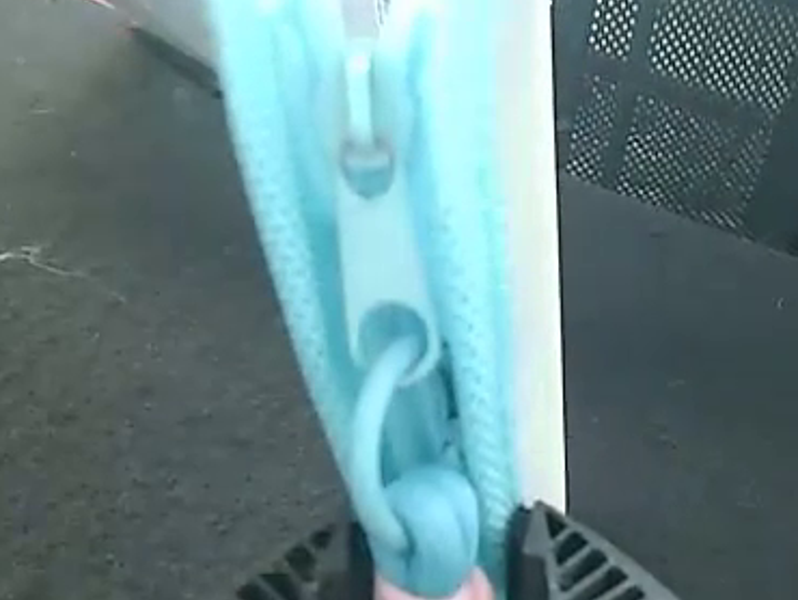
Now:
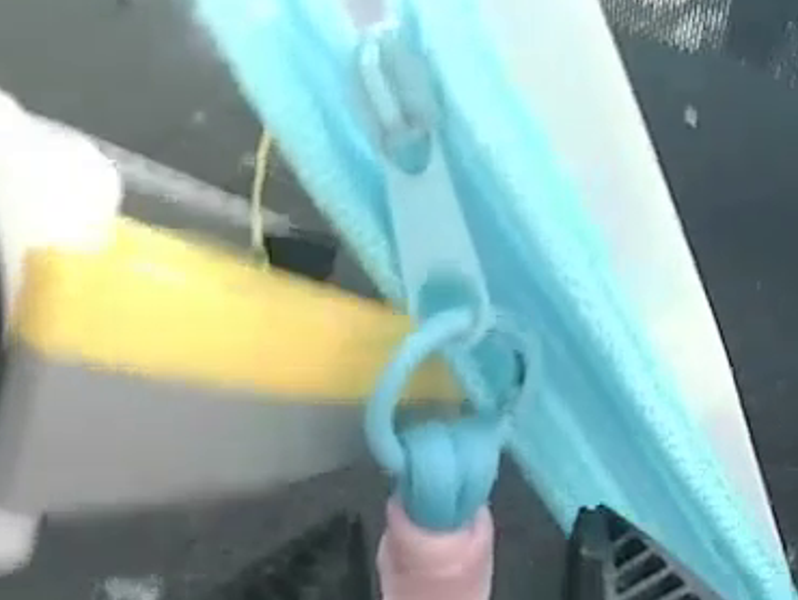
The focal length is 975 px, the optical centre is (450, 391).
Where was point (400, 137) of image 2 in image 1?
moved
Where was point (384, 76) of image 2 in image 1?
moved
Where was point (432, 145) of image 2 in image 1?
moved
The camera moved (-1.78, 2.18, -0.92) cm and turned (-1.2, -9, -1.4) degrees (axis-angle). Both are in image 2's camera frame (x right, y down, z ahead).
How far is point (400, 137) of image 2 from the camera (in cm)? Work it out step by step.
Match in image 1: it moved, so can't triangulate
Depth by eye ≈ 11.3 cm
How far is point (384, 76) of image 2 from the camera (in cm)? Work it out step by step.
Match in image 1: it moved, so can't triangulate
Depth by eye ≈ 11.0 cm
